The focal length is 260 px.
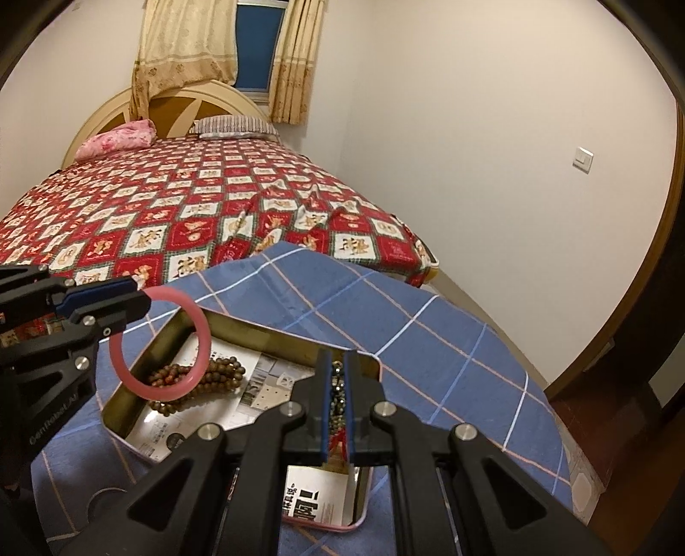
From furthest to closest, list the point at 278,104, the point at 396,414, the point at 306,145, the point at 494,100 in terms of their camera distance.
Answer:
1. the point at 306,145
2. the point at 278,104
3. the point at 494,100
4. the point at 396,414

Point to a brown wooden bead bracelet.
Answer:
(206, 377)

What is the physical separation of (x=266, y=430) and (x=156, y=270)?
0.375 meters

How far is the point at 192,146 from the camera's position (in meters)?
1.206

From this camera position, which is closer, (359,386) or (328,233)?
(359,386)

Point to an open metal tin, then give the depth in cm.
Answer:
(240, 327), 23.7 cm

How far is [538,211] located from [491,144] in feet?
1.404

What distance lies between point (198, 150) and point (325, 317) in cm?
131.4

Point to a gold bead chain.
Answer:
(338,398)

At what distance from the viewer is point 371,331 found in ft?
1.024

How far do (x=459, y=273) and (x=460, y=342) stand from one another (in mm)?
1227

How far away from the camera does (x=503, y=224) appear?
3.537ft

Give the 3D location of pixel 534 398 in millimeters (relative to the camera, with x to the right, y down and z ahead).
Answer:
(258, 138, 245)

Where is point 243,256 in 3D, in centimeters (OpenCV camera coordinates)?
(-14.4, -5.6, 39.4)

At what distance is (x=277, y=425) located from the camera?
0.068 meters

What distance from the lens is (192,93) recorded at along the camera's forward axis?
53.24 inches

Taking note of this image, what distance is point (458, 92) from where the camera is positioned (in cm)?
106.1

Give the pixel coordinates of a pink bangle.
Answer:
(201, 338)

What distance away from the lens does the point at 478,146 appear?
1084 millimetres

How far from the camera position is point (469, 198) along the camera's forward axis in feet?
4.029

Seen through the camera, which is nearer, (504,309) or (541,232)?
(541,232)
